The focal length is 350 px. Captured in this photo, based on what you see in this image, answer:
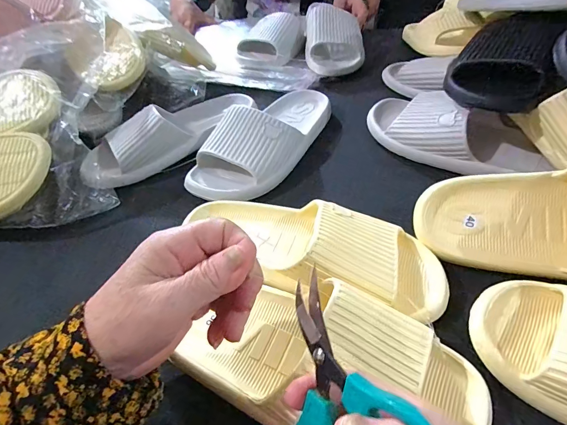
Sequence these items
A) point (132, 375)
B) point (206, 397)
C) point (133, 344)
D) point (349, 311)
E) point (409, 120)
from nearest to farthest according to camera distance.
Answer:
point (133, 344) < point (132, 375) < point (349, 311) < point (206, 397) < point (409, 120)

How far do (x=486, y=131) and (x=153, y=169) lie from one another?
0.438 meters

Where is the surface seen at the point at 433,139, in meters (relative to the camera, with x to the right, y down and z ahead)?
(0.181, -0.088, 0.424)

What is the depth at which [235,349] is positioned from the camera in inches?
10.79

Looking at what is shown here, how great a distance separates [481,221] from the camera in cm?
32.7

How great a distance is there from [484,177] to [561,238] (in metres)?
0.083

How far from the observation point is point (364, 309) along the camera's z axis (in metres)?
0.240

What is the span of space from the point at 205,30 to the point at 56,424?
0.865 metres

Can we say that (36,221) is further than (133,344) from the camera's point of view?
Yes

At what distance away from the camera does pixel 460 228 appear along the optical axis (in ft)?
1.084

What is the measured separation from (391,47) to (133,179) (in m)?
0.575

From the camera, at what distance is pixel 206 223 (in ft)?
0.687

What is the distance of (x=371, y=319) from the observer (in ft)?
0.781

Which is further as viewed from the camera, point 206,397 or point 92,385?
point 206,397

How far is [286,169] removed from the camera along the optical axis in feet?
1.448

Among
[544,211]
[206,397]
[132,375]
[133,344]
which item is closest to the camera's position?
[133,344]

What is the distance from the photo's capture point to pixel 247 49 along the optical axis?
26.65 inches

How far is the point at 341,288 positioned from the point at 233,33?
81.6 centimetres

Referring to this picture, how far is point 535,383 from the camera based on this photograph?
235 millimetres

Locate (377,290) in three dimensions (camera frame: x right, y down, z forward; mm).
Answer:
(73, 61, 274)

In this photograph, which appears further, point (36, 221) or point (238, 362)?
point (36, 221)

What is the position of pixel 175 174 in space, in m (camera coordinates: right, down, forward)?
(-0.144, -0.051, 0.469)
